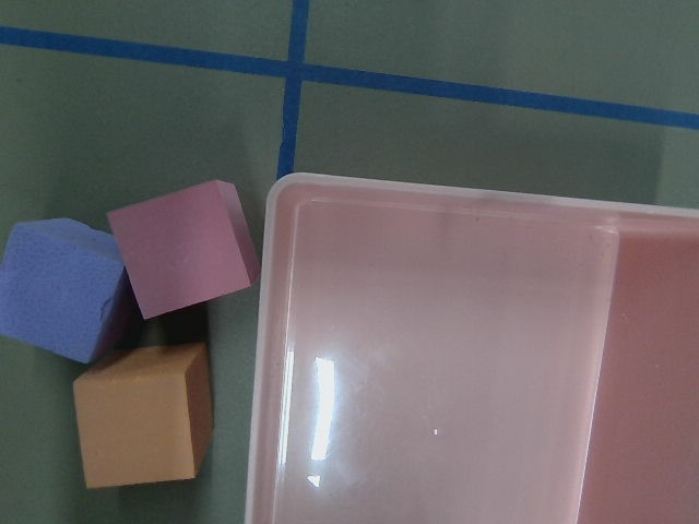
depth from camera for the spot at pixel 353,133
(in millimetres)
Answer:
322
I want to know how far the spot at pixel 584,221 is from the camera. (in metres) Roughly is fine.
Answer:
0.34
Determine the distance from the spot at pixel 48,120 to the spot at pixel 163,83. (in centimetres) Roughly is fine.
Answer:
7
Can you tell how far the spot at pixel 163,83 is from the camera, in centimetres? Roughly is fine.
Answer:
31
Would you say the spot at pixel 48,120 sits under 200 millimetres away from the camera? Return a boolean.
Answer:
false
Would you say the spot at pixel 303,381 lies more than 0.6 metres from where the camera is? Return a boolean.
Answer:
false
